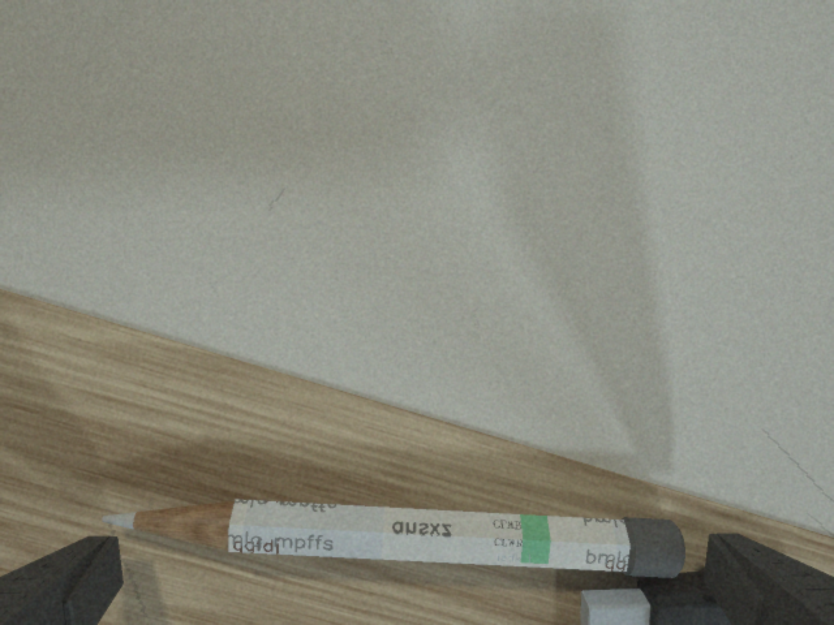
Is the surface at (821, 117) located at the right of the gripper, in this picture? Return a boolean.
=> true
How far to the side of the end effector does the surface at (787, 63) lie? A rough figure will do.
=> Close to 6 centimetres to the right.
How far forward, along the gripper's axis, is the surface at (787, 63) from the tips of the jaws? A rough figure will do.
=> I'd say 2 centimetres.
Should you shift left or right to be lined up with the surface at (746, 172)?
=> Right.
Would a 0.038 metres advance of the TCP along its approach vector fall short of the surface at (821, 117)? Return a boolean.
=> false
